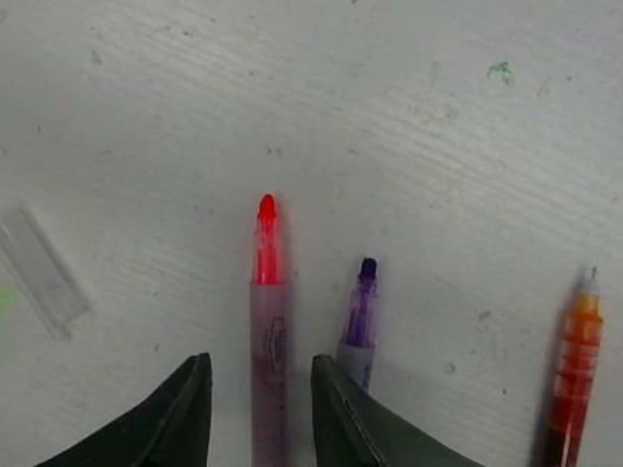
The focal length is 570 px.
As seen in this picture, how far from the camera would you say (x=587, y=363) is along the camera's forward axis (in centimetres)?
16.2

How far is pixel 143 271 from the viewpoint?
17.6 cm

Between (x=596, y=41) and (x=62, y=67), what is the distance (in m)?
0.154

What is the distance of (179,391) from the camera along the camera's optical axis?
109 mm

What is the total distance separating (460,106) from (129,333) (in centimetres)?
12.2

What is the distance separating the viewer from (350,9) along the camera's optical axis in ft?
0.545

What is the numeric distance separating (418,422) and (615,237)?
0.254 feet

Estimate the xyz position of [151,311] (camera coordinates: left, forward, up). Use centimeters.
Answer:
(5.1, 17.7, -2.5)

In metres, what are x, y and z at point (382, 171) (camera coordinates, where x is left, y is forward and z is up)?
(-0.020, 0.169, 0.018)

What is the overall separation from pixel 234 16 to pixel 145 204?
62 millimetres

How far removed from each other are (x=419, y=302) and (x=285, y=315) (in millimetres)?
40

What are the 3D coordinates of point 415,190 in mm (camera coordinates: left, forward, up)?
(-30, 169, 12)

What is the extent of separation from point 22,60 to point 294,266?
10.7 cm

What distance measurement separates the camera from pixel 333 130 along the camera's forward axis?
0.554 feet

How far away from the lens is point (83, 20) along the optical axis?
0.561ft

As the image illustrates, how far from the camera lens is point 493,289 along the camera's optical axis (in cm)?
16.9

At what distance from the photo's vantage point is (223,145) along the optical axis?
0.562 ft

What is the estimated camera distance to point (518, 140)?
6.53 inches
